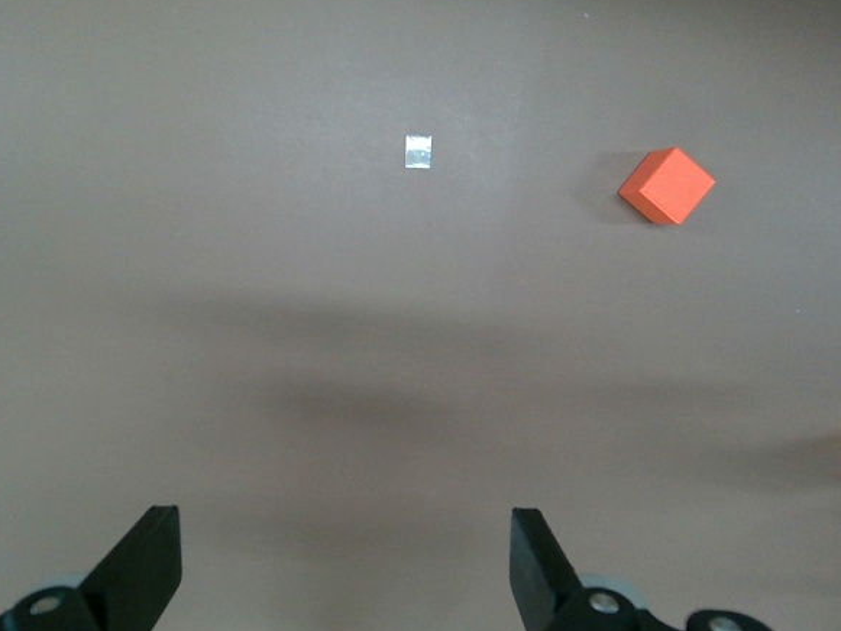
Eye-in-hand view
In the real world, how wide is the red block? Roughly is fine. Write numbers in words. six centimetres
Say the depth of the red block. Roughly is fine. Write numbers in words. forty-nine centimetres
